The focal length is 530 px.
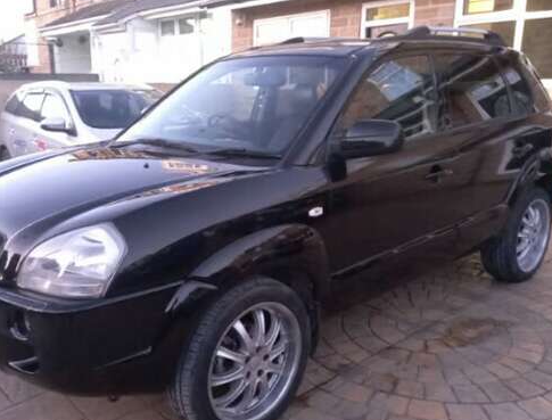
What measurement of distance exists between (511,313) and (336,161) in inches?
81.7

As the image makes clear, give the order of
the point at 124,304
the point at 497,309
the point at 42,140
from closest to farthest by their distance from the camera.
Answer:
the point at 124,304 → the point at 497,309 → the point at 42,140

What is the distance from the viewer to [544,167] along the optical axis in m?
4.35

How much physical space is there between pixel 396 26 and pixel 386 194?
7.26 m

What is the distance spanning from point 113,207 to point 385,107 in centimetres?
167

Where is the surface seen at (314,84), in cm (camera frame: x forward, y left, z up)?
(288, -20, 66)

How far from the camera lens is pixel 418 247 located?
10.8 ft

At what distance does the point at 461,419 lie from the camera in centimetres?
265

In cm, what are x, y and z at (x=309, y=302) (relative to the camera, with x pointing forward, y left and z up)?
(267, -16, -46)

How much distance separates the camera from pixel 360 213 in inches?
110

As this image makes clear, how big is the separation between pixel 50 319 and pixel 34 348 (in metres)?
0.17

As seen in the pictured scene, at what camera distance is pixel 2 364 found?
2.03m

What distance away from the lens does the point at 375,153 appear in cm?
266

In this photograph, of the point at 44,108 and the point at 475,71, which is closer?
the point at 475,71

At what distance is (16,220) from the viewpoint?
214 centimetres

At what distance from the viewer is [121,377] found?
199 cm

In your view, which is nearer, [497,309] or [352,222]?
[352,222]

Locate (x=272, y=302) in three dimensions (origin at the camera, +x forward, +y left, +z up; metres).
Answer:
(2.39, 0.02, -0.42)

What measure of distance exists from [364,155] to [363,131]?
132 mm

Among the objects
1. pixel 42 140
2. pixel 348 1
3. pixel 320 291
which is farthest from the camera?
pixel 348 1

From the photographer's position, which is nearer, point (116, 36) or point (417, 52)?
point (417, 52)

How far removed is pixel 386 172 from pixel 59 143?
4750 millimetres

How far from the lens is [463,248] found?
12.3 feet
